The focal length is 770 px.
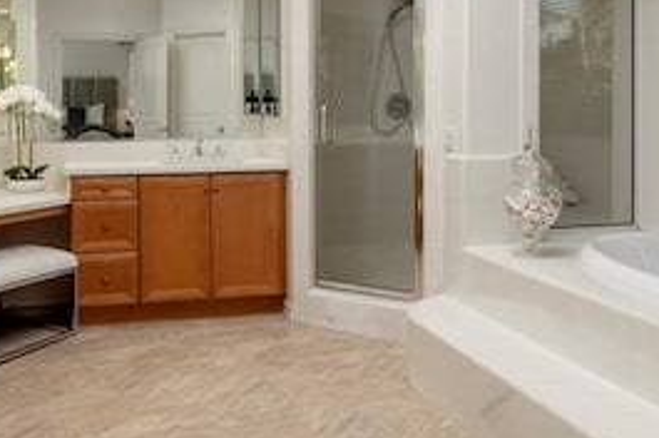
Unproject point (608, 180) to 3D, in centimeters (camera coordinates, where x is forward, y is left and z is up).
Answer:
(422, -147, 22)

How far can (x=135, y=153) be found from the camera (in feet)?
15.5

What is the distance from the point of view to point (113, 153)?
4663 mm

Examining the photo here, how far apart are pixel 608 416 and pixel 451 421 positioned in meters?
0.81

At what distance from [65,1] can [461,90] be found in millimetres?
2409

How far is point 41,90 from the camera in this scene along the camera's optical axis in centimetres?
439

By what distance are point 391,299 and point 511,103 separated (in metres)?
1.24

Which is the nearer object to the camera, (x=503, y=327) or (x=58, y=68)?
(x=503, y=327)

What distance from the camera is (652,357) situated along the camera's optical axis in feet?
8.02

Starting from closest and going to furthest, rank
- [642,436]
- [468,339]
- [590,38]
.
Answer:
[642,436], [468,339], [590,38]

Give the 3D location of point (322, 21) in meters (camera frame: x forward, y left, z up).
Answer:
(4.25, 0.05, 1.11)

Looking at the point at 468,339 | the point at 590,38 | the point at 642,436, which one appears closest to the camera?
the point at 642,436

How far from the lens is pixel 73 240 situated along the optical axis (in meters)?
4.17

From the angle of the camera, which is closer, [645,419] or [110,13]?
[645,419]

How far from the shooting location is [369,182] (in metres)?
4.33

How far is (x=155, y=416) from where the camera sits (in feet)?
10.0

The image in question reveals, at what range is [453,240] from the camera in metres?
3.81

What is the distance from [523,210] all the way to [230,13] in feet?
7.54

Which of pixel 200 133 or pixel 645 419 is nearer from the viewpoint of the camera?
pixel 645 419

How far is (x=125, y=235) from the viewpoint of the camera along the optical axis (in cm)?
424

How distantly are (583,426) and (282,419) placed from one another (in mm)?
1180

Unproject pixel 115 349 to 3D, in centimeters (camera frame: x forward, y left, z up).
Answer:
(390, 108, -64)

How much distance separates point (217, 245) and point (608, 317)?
234cm
